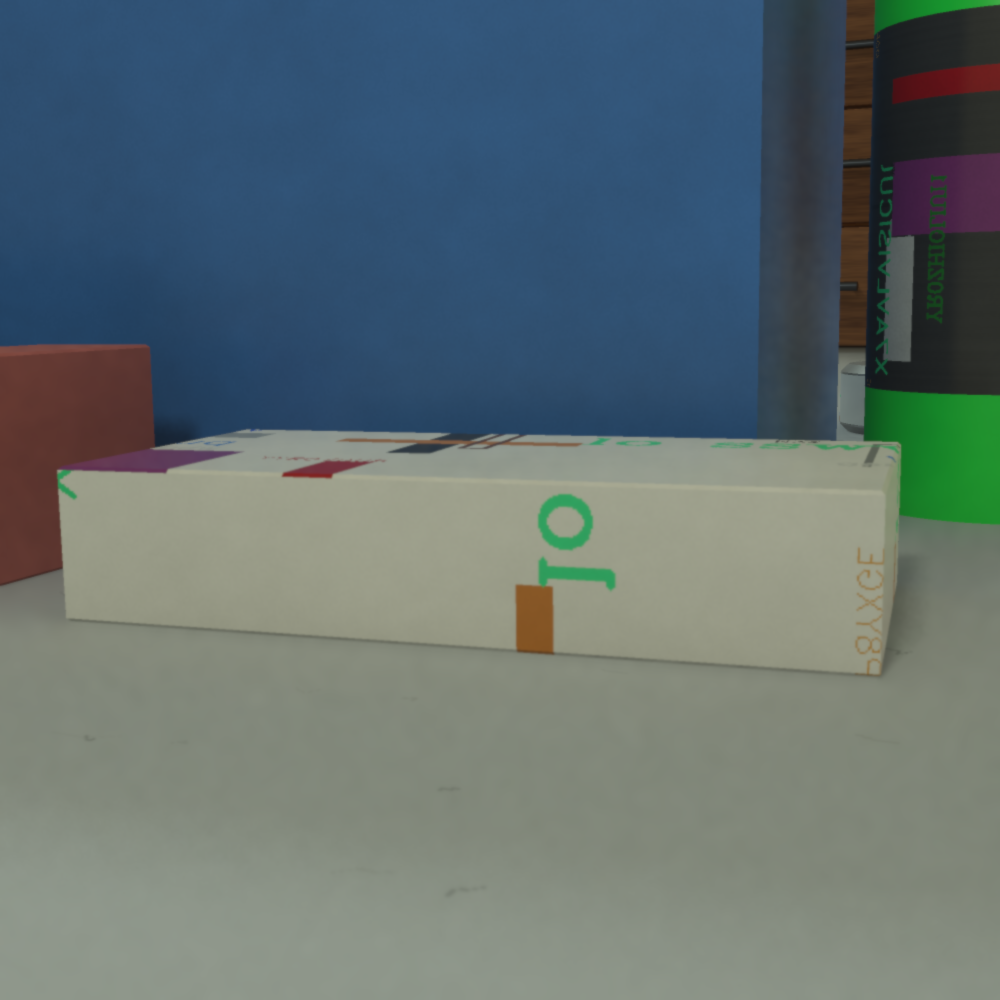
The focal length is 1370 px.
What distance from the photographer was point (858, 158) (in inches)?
67.10

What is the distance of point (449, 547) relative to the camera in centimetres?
28.0

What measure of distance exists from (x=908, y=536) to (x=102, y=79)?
0.286 metres

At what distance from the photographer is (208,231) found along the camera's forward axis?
16.87 inches

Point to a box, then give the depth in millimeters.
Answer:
[499,543], 276 millimeters

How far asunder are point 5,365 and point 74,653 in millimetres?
100

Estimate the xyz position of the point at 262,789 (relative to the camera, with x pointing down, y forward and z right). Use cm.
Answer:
(4.3, 20.3, -3.5)

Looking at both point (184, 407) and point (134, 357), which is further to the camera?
point (184, 407)

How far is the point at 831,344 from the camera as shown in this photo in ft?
2.045

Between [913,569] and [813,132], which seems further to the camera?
[813,132]

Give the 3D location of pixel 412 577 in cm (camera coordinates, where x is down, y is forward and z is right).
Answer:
(1.6, 28.3, -1.8)

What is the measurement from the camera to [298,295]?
0.422 meters

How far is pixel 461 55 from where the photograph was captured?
39.5 cm

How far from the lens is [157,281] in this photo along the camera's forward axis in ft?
1.432

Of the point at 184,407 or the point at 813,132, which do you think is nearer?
the point at 184,407

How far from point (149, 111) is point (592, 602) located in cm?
24.7

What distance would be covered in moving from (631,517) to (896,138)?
22.7cm

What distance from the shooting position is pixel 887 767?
209mm
